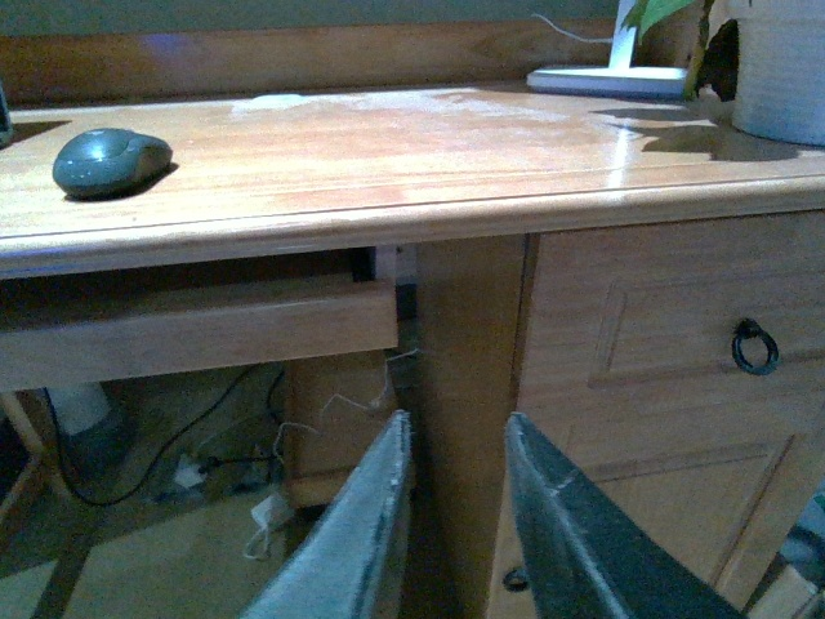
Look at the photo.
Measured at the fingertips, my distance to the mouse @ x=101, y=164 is 32 cm.
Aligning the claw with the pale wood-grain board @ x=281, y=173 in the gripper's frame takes 10 cm left and 3 cm down.
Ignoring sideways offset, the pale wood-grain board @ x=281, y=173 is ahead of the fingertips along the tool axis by 29 cm.
